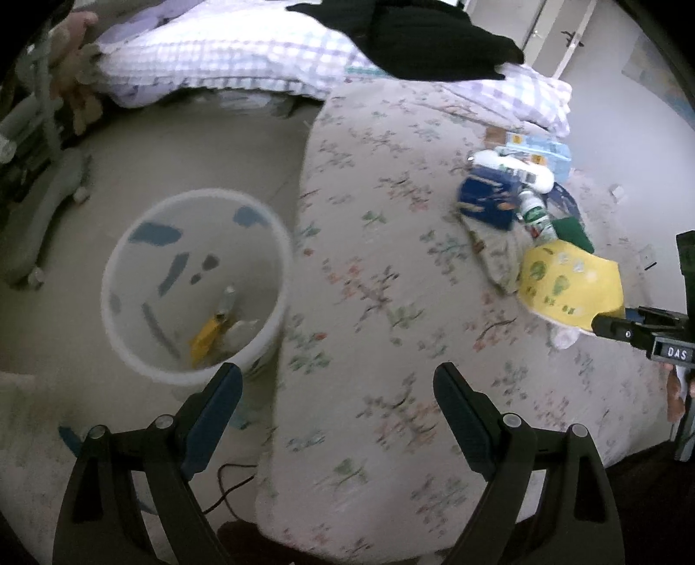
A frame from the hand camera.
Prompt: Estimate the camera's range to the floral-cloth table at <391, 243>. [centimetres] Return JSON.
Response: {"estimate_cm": 20.8}

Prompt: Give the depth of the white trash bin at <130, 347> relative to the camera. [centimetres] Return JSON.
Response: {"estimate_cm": 16.1}

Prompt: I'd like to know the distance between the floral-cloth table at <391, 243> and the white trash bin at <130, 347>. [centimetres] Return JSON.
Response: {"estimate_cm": 22.8}

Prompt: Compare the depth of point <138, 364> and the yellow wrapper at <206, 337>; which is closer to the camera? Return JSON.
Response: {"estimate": "point <138, 364>"}

